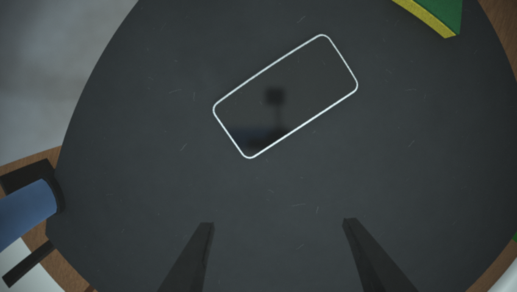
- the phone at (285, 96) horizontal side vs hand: right
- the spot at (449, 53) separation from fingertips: 306 millimeters
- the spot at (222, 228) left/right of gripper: left
